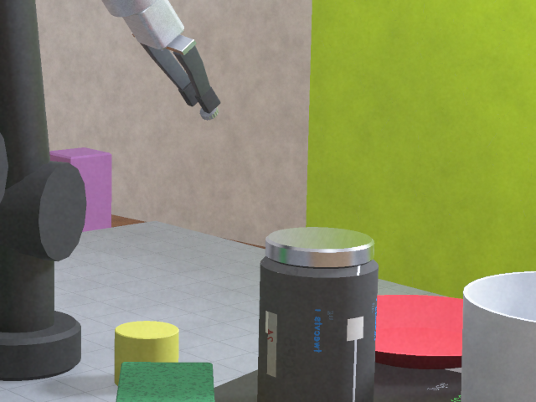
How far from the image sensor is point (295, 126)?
4.701 meters

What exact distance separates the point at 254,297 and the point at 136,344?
1.054 ft

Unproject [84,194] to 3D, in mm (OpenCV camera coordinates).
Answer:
(-152, -5, 1267)

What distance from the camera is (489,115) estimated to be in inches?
71.19

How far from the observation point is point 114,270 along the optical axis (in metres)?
1.610

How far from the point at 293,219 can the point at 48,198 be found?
355.2 centimetres

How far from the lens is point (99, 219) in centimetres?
326.3

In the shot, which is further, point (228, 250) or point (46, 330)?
point (228, 250)

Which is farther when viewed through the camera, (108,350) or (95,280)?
(95,280)

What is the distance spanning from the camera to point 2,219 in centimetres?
121.1

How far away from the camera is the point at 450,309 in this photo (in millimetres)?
1414

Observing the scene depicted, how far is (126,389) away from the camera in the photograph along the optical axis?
1.099m

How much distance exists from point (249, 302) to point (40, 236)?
33.5 centimetres

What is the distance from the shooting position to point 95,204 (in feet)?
10.667

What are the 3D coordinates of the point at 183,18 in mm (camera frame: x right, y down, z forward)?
(-273, -593, 4952)

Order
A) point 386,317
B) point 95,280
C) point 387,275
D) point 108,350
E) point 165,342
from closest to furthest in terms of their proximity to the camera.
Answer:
point 165,342 → point 108,350 → point 386,317 → point 95,280 → point 387,275

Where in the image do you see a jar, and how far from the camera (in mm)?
(317, 316), 1113 mm

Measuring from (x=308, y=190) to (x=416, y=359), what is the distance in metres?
0.811
